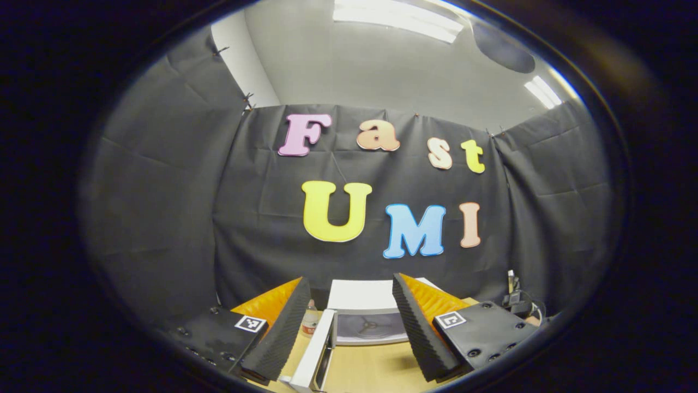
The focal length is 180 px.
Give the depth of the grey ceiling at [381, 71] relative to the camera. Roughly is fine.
about 152 cm
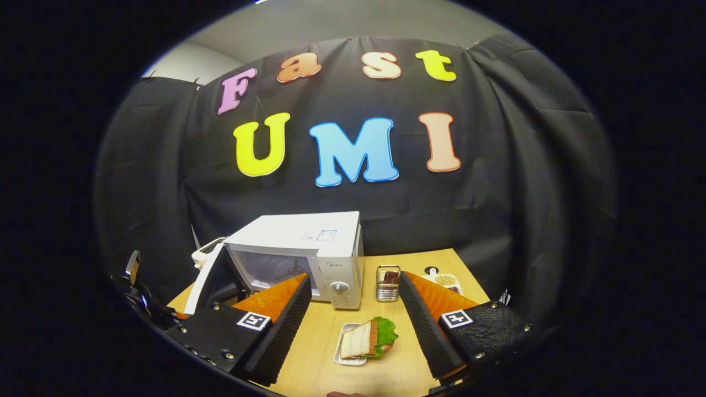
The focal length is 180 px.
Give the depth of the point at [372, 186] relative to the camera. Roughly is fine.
about 69 cm
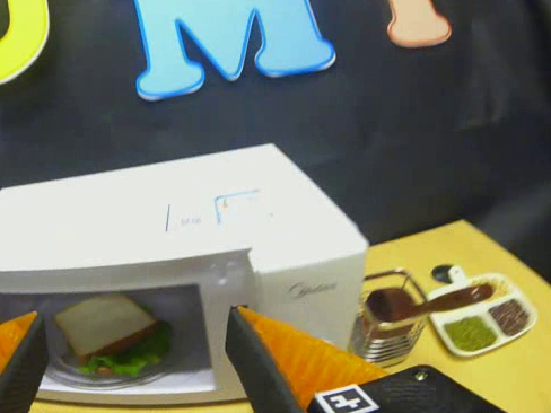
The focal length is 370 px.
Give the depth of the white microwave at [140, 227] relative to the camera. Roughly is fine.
about 29 cm
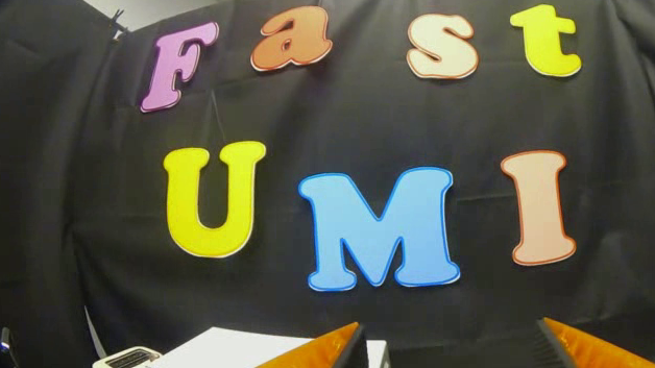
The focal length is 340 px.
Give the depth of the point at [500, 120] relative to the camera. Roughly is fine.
about 68 cm
